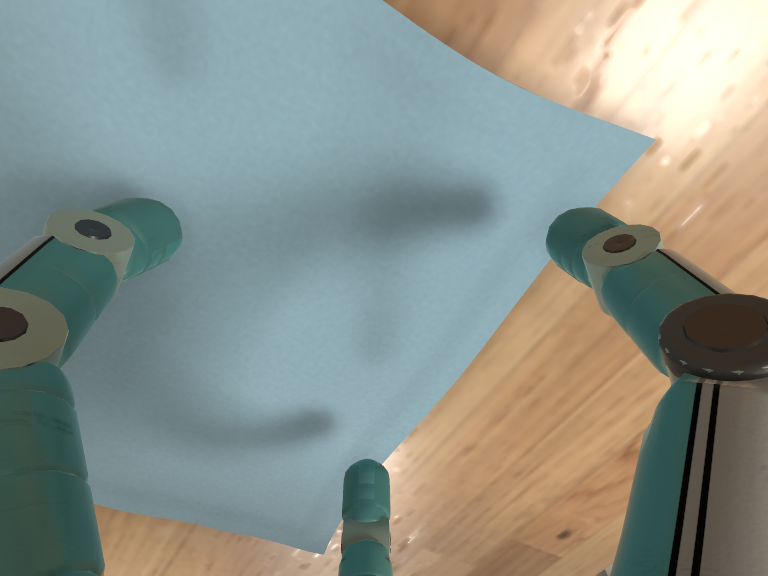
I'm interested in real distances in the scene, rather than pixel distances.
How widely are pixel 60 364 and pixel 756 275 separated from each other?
23.0 centimetres

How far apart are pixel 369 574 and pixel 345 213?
117 millimetres

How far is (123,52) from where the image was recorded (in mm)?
124

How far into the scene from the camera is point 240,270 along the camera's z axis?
15.9cm

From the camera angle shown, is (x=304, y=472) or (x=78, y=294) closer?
(x=78, y=294)

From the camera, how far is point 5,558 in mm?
43

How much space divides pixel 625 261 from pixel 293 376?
138mm

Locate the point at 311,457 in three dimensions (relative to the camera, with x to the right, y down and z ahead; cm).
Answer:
(-3.6, 8.4, 21.0)

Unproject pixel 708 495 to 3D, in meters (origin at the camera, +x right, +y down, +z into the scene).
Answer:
(0.038, 0.024, 0.049)

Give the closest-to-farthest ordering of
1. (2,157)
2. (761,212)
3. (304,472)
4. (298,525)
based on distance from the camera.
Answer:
(2,157)
(761,212)
(304,472)
(298,525)

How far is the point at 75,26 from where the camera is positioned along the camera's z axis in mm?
120

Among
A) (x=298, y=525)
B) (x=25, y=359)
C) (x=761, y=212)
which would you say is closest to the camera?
(x=25, y=359)

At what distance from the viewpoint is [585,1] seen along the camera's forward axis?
12.4 cm

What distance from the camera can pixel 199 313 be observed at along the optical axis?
0.550 feet

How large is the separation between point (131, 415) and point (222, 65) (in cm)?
15.6

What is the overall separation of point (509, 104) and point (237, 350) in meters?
0.14

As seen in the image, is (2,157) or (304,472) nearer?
(2,157)

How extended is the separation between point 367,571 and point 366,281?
0.10m

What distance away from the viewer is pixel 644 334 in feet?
0.26

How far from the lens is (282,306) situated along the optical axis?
0.546 ft

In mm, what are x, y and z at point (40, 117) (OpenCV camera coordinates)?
(-107, -53, 131)

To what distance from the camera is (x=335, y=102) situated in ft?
0.43

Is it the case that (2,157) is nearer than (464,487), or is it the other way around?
(2,157)
